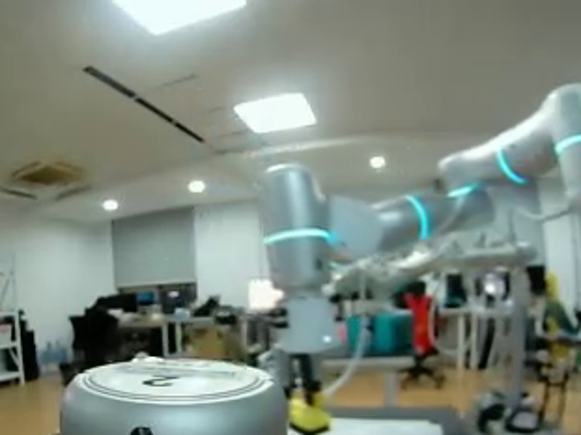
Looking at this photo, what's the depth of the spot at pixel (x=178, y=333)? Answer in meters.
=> 5.260 m
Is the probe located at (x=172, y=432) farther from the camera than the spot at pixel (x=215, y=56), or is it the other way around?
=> The spot at pixel (x=215, y=56)
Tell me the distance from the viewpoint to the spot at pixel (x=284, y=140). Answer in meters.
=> 4.187 m
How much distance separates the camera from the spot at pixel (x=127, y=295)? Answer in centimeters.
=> 552.4 cm
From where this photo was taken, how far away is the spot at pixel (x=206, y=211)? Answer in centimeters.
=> 560.8 cm
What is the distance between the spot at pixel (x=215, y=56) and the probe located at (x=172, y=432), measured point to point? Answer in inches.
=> 111.6 in
